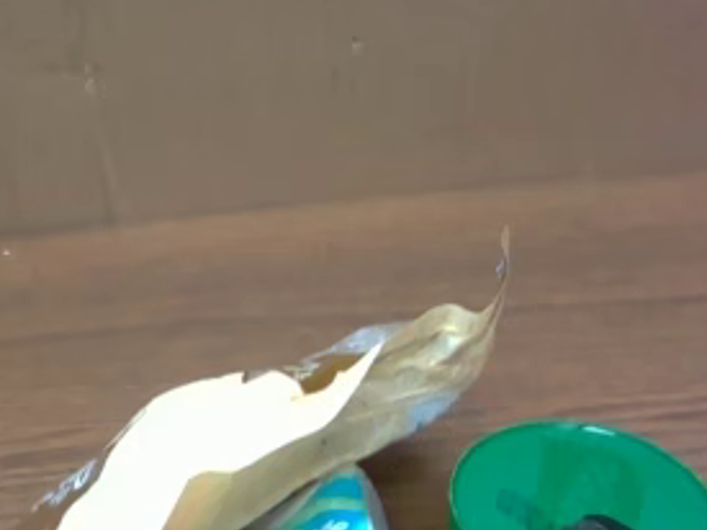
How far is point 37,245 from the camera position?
606 mm

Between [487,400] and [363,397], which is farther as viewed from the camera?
[487,400]

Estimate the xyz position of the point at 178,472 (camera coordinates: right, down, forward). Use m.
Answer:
(-0.041, 0.049, 0.194)

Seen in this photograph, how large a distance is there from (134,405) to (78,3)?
0.301 m

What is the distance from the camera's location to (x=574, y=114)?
613mm

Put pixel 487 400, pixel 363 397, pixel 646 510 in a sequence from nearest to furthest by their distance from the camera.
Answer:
pixel 646 510 < pixel 363 397 < pixel 487 400

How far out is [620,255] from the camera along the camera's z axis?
0.529 m

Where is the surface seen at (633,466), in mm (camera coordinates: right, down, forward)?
(73, 54, 249)

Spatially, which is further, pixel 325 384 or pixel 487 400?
pixel 487 400

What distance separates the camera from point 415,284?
1.685 feet

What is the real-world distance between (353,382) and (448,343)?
0.145 feet

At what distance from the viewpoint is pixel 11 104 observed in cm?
59.0

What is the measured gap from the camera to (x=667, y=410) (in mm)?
402

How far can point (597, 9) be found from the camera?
578 millimetres

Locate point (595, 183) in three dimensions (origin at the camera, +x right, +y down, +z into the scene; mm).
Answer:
(160, -56, 622)

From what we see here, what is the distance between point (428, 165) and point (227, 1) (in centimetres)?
18.5

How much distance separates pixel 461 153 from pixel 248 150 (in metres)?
0.151

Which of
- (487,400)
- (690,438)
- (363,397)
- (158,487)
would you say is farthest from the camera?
(487,400)

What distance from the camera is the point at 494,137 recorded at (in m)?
0.618

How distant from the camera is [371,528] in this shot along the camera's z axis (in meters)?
0.252

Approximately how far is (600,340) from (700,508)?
0.722 feet

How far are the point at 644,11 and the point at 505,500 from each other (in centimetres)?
43.1

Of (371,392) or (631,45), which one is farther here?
(631,45)
